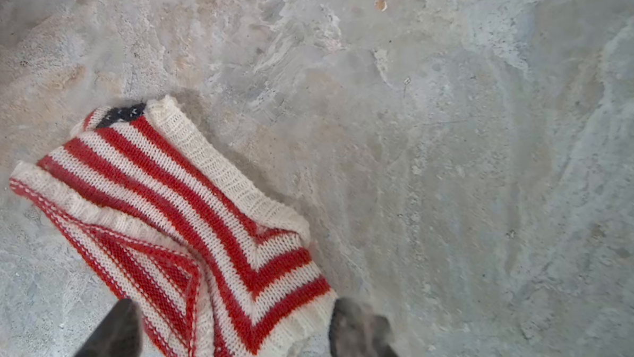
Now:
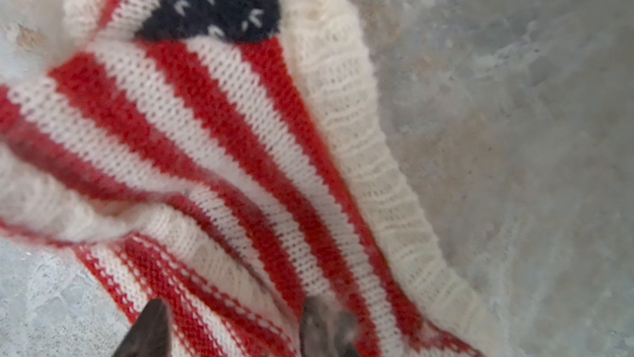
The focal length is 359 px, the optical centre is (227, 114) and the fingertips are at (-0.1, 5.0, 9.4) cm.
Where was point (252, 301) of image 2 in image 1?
[170, 245]
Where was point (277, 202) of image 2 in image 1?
[168, 188]
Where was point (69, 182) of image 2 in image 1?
[71, 185]
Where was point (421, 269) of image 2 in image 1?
[251, 202]
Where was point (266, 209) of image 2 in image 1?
[165, 194]
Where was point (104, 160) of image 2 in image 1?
[84, 175]
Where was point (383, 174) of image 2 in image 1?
[215, 161]
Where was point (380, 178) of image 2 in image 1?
[214, 163]
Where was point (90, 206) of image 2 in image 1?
[80, 195]
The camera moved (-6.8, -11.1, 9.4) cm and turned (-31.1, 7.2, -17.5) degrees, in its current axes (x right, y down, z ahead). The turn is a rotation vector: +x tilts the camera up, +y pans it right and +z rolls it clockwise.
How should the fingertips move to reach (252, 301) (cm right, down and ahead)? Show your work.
Match in image 1: (170, 245)
Lens distortion: small
Corrected for the turn = (170, 245) rotated by (31.1, -7.2, 17.5) degrees = (118, 17)
Disparity in y = 17 - 301 = -284 px
Pixels from centre = 17 - 114 = -97 px
Depth = (focal length · move down - pixels from centre · move ahead) / disparity = (359 · (-11.1) - (-97) · 9.4) / (-284) = (-3984.9 - (-911.8)) / (-284) = -3073.1 / (-284) = 10.8 cm
Right of the camera ≈ 0.8 cm
Down from the camera ≈ 5.2 cm
From the fingertips = (right, down, depth) - fingertips = (0.8, 5.2, 10.8) - (-0.1, 5.0, 9.4) = (0.9, 0.2, 1.4) cm
Between the fingers? maybe
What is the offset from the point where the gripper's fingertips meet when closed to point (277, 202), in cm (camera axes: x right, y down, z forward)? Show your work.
Match in image 1: (168, 188)
Lens distortion: small
Corrected for the turn = (168, 188) rotated by (31.1, -7.2, 17.5) degrees = (126, -42)
Disparity in y = -42 - 202 = -244 px
Pixels from centre = -42 - 114 = -156 px
Depth = (focal length · move down - pixels from centre · move ahead) / disparity = (359 · (-11.1) - (-156) · 9.4) / (-244) = (-3984.9 - (-1466.4)) / (-244) = -2518.5 / (-244) = 10.3 cm
Right of the camera = (x - centre x) · depth / focal length = (277 - 227) · 10.3 / 359 = 1.4 cm
Down from the camera = (y - centre y) · depth / focal length = (202 - 114) · 10.3 / 359 = 2.5 cm
From the fingertips = (right, down, depth) - fingertips = (1.4, 2.5, 10.3) - (-0.1, 5.0, 9.4) = (1.5, -2.5, 0.9) cm
Between the fingers? no
